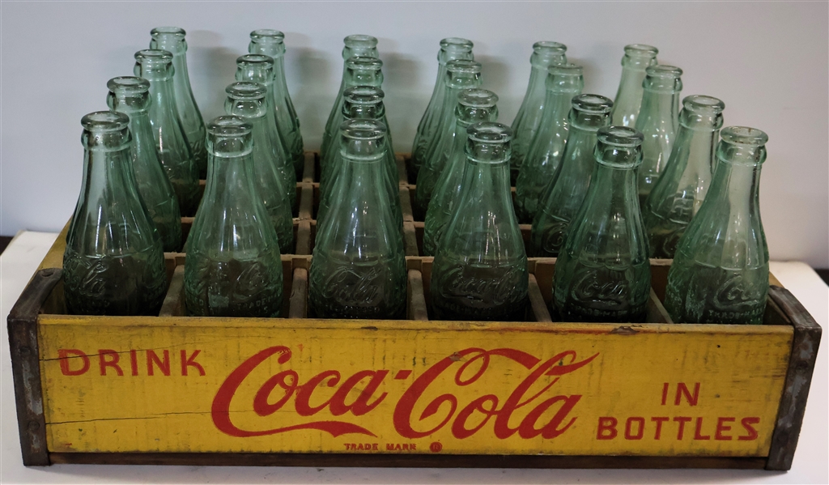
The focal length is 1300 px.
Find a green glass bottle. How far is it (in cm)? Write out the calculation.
Pixel: (111, 231)
Opposite edges: (104, 111), (116, 313)
Apparent span = sqrt((116 - 104)^2 + (313 - 111)^2) = 202 px
Real span: about 12.4 cm
Distance = focal length * real span / apparent span = 1300 * 12.4 / 202 = 79.8 cm
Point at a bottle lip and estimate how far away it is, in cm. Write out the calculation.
Pixel: (744, 136)
Opposite edges: (720, 133), (767, 138)
Apparent span = sqrt((767 - 720)^2 + (138 - 133)^2) = 47 px
Real span: about 2.9 cm
Distance = focal length * real span / apparent span = 1300 * 2.9 / 47 = 80.2 cm
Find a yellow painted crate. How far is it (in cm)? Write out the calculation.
Pixel: (403, 380)
Opposite edges: (14, 374), (803, 391)
Apparent span = sqrt((803 - 14)^2 + (391 - 374)^2) = 789 px
Real span: about 47.3 cm
Distance = focal length * real span / apparent span = 1300 * 47.3 / 789 = 77.9 cm
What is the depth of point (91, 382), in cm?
76.7
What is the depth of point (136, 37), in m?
1.019
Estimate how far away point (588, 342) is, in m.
0.767
